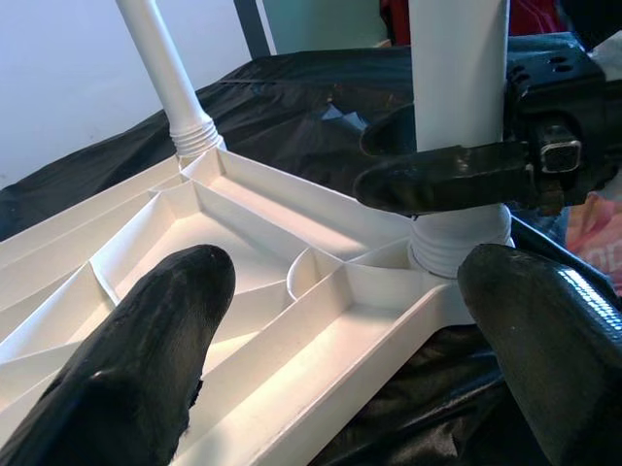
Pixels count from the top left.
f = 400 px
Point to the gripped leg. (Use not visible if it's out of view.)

<457, 78>

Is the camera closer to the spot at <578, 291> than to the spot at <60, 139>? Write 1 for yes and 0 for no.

1

